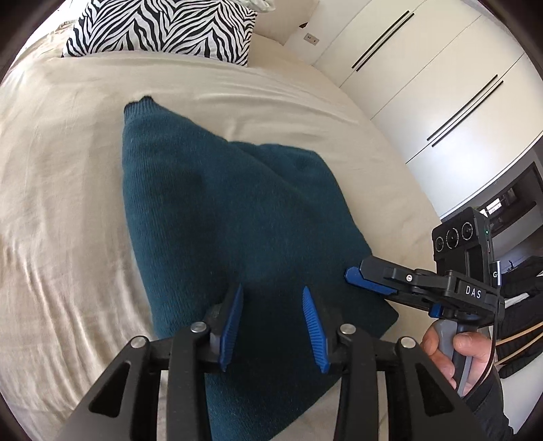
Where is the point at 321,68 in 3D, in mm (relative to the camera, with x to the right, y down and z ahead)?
(536, -1747, 1643)

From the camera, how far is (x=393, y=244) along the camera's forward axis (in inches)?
13.49

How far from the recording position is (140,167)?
0.413 feet

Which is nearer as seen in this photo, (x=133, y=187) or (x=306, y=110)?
(x=133, y=187)

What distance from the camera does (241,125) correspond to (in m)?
0.288

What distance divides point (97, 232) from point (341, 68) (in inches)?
89.62

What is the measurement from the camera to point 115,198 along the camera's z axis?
145 mm

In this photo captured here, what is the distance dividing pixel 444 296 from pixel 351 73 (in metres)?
2.128

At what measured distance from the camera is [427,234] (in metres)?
0.487

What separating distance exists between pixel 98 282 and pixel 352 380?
0.166 meters

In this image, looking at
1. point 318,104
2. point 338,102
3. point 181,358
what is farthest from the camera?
point 338,102

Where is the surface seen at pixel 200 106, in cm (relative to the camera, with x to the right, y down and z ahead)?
(-10.9, -19.7, 26.7)

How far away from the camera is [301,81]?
0.592 meters

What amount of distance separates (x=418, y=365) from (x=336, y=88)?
1133 mm

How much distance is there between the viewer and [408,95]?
112.5 centimetres

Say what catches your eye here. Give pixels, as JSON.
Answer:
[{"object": "dark teal knitted garment", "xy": [217, 210]}, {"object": "zebra-print pillow", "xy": [163, 26]}, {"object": "cream bed sheet", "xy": [61, 176]}]

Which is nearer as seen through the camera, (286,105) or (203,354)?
(203,354)

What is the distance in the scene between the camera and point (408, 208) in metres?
0.478
